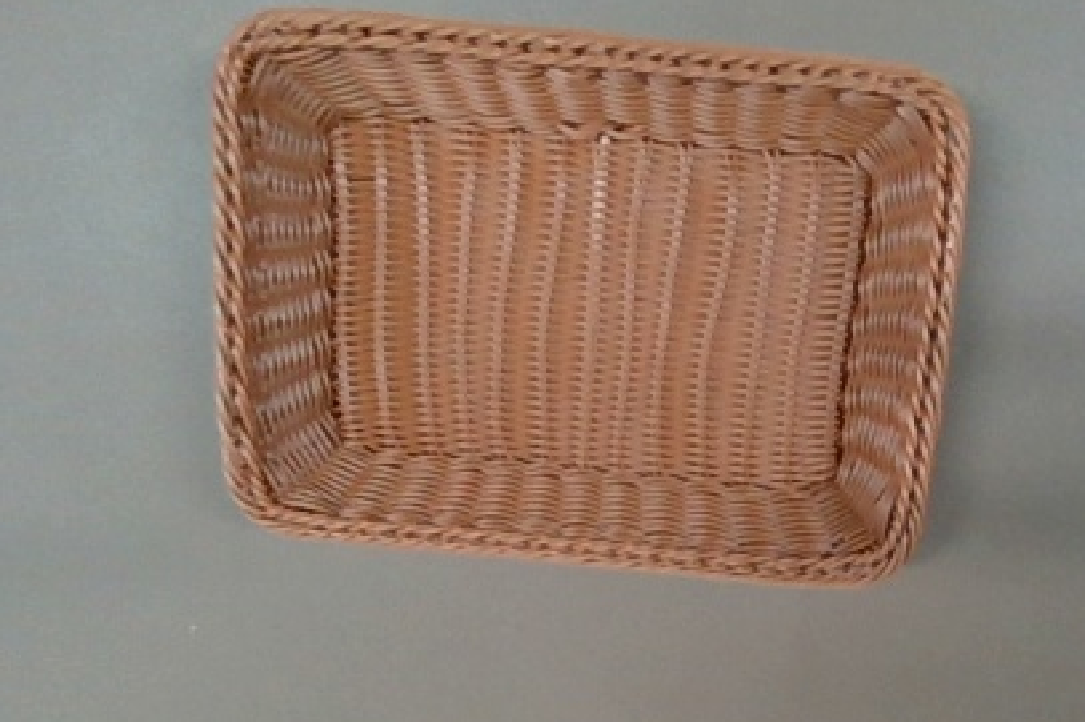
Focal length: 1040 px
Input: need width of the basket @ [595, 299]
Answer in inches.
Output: 9.6in.
